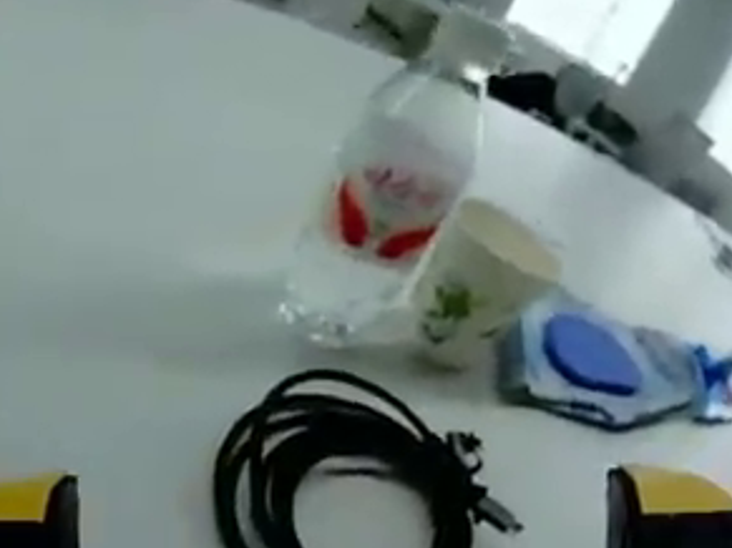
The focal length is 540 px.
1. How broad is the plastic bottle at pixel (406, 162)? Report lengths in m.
about 0.056 meters
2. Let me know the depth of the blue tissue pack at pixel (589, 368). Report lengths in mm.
about 341 millimeters
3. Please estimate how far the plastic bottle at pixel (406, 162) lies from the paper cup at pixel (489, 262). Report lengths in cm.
about 7.7 centimeters
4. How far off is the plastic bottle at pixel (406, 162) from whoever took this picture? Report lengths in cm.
about 21.4 centimeters
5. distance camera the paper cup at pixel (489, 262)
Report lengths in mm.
about 257 millimeters
